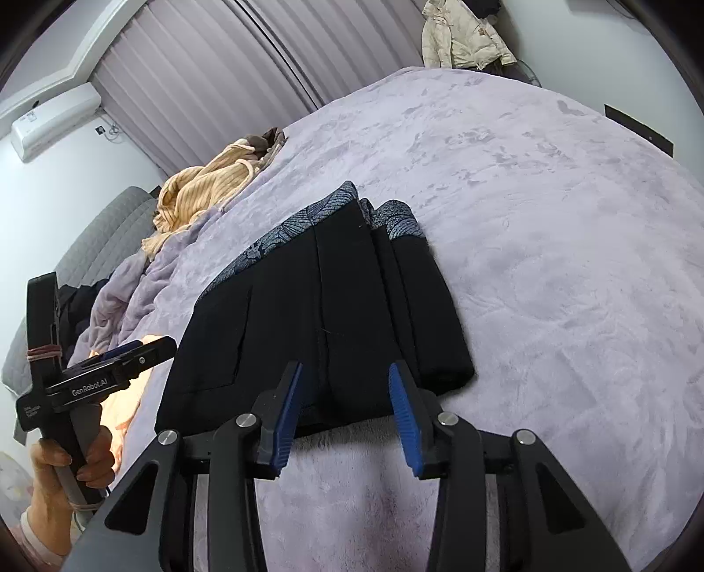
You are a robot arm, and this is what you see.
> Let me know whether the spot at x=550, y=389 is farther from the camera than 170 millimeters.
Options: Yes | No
No
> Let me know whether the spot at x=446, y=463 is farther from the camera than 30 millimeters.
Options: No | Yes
Yes
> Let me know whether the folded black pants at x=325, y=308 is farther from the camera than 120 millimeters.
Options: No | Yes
Yes
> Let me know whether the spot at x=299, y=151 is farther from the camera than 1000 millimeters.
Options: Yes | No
No
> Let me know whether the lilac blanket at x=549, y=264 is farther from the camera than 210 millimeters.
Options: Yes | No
No
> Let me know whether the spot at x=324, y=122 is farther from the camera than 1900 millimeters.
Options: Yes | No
No
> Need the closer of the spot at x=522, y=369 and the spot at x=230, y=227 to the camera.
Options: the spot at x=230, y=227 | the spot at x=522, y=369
the spot at x=522, y=369
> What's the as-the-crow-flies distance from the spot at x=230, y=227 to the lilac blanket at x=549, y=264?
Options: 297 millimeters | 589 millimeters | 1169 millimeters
589 millimeters
